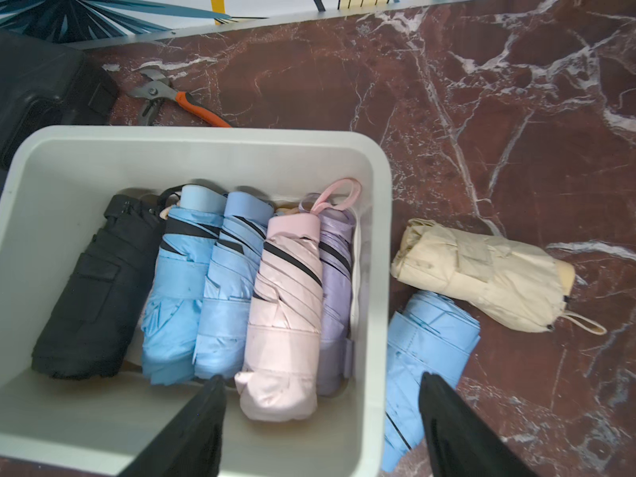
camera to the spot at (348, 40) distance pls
Around 37.1 centimeters.

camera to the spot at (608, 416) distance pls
Around 26.2 centimeters.

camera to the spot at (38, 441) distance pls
Around 17.4 centimeters.

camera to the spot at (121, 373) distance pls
Around 26.7 centimeters.

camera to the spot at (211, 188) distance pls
Around 28.1 centimeters.

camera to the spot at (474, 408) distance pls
Around 27.7 centimeters.

